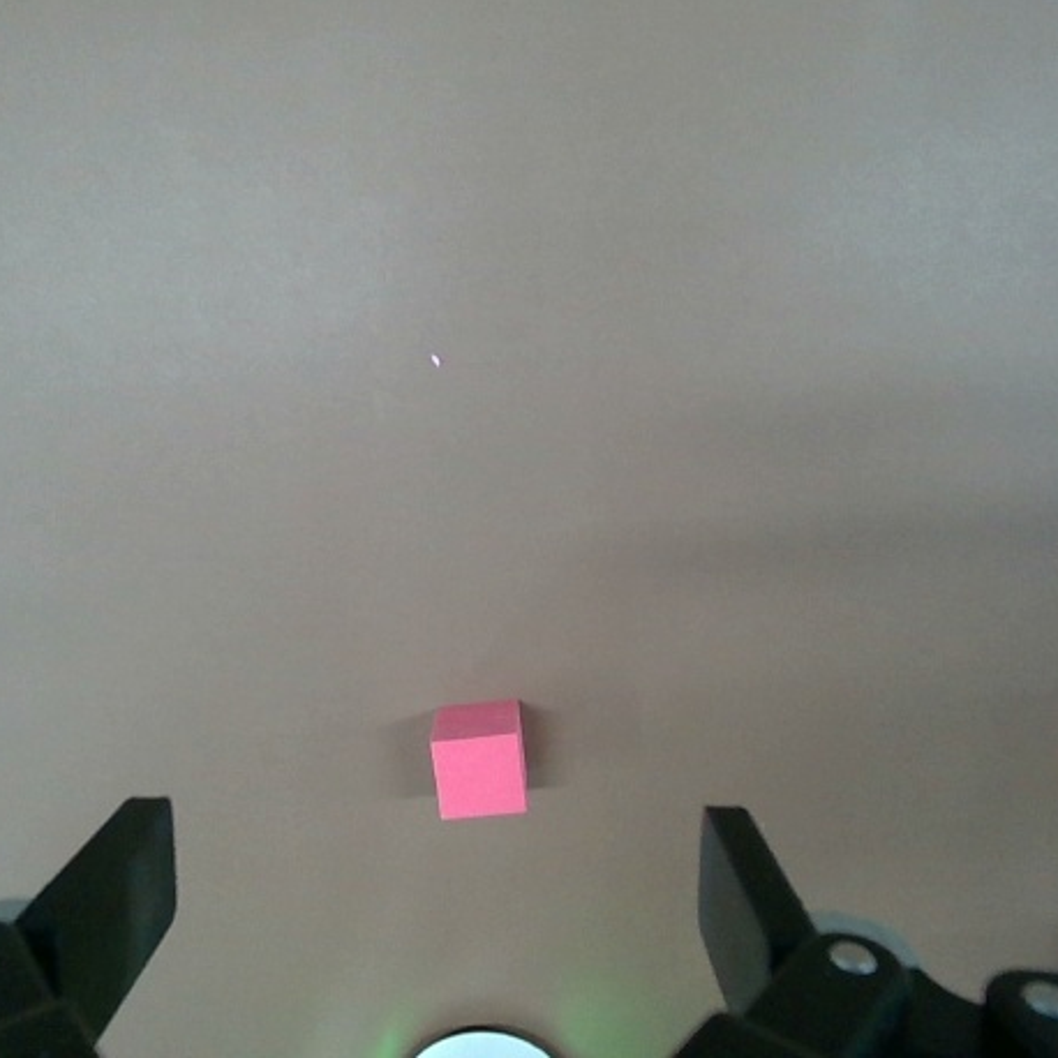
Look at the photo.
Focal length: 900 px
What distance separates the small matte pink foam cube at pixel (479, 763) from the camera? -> around 61.6 centimeters
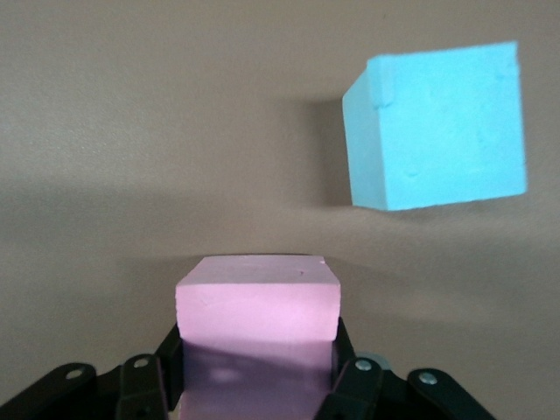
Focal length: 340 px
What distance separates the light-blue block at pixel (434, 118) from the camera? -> around 13.2 centimeters
